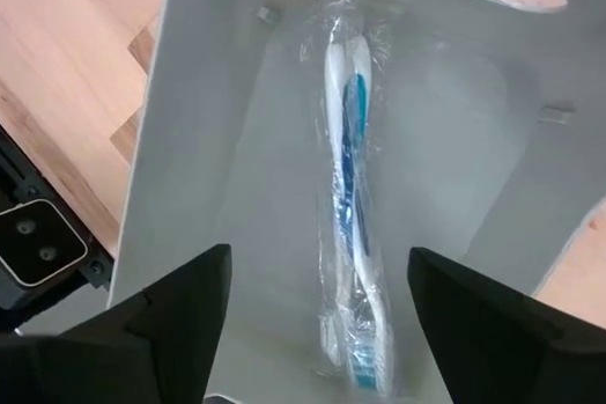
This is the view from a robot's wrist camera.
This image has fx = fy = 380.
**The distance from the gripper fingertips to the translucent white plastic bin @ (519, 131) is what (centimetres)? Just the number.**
11.4

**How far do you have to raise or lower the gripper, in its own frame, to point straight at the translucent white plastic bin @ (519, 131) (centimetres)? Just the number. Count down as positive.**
-2.6

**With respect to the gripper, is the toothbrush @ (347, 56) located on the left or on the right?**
right

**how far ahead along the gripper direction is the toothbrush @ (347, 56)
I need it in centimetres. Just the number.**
7.8

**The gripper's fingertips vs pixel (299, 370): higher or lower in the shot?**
higher

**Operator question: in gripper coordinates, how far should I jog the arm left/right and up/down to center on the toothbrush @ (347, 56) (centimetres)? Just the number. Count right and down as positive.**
1.6, -5.6

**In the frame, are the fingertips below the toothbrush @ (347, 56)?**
yes

